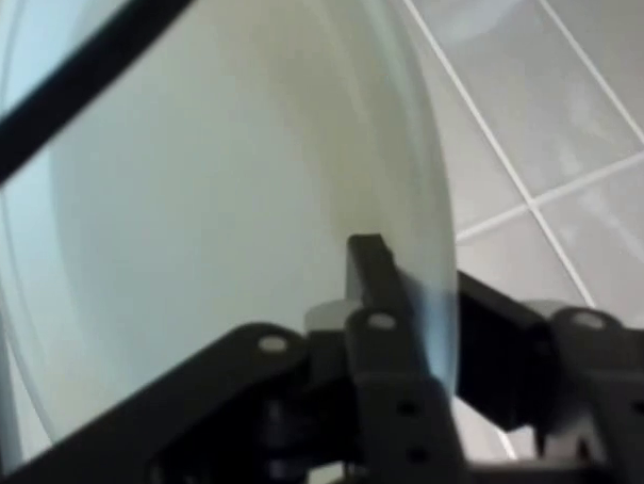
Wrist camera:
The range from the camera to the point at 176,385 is 10.9 cm.
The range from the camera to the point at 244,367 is 11.4 cm.
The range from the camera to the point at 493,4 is 74.2 cm.
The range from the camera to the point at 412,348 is 12.0 cm.
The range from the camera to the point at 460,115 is 70.3 cm.
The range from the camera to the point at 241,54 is 20.3 cm.
